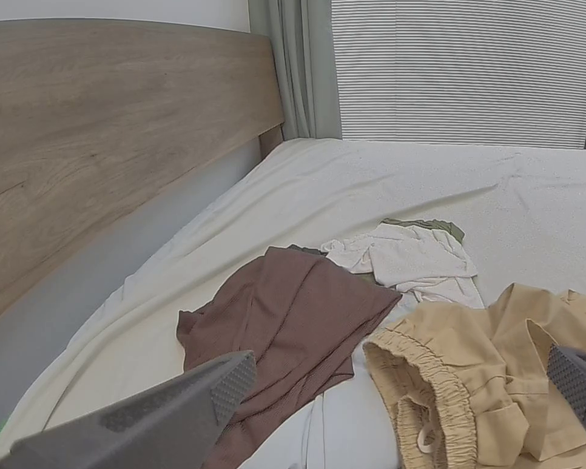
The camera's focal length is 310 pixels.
which nearer the surface at (500, 414) vs the surface at (255, 87) ... surface at (500, 414)
which nearer the surface at (539, 226) vs the surface at (145, 256) ... surface at (539, 226)
which nearer the surface at (233, 67) vs the surface at (506, 104) ... surface at (233, 67)
the surface at (506, 104) → the surface at (563, 152) length (cm) ... 37.6
estimated depth of the surface at (563, 152) (cm) ... 97.8
